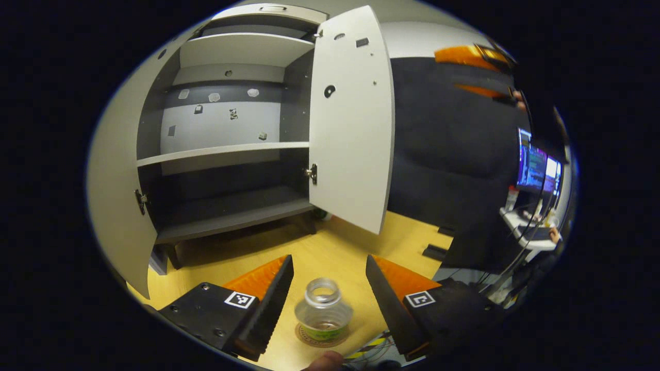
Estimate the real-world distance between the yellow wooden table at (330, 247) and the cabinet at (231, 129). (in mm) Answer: ~588mm
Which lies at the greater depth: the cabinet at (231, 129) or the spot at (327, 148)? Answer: The cabinet at (231, 129)
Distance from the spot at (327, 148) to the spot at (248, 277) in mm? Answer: ~352mm
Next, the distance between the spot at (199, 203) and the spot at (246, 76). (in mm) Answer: ~592mm
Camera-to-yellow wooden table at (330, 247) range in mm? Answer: ~463mm
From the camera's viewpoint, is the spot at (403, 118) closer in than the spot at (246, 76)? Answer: No
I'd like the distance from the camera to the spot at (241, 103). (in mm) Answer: ~495mm
